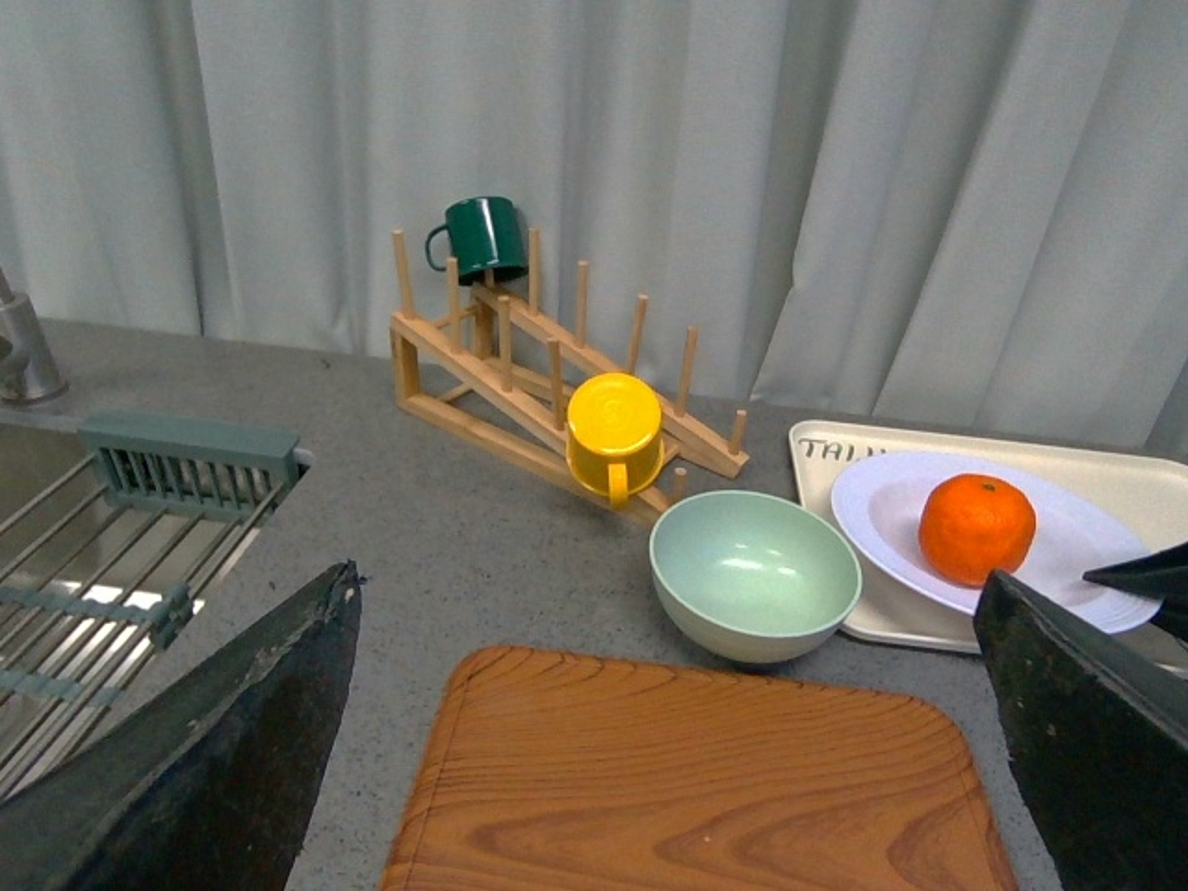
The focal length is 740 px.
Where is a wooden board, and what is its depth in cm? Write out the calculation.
Location: (580, 771)
Edges: (422, 769), (975, 769)
Span in pixels = 975 − 422 = 553 px
Physical span ≈ 30.6 cm
Depth = focal length × physical span / span in pixels = 740 × 30.6 / 553 = 40.9 cm
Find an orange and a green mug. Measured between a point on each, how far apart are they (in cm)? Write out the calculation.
Orange: pixel (975, 520), depth ≈ 50.6 cm
Green mug: pixel (479, 227), depth ≈ 69.3 cm
Difference across the image ≈ 45.0 cm
Depth difference = 69.3 − 50.6 = 18.7 cm
Distance = √(difference across the image² + depth difference²) = √(45.0² + 18.7²) = 48.7 cm
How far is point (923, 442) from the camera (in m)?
0.720
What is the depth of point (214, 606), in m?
0.497
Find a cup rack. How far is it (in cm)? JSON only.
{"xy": [485, 338], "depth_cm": 74.7}
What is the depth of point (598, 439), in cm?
52.1
